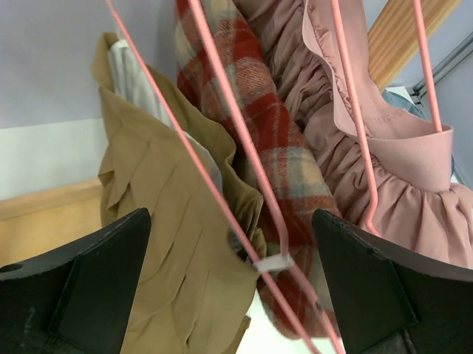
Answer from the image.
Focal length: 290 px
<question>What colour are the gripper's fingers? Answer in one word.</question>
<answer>Black</answer>
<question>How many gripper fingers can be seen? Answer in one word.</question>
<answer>Two</answer>
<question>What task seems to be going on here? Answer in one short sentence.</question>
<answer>The gripper seems to be handling hanging fabric items.</answer>
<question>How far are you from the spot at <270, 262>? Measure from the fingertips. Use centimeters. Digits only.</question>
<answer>5.1</answer>
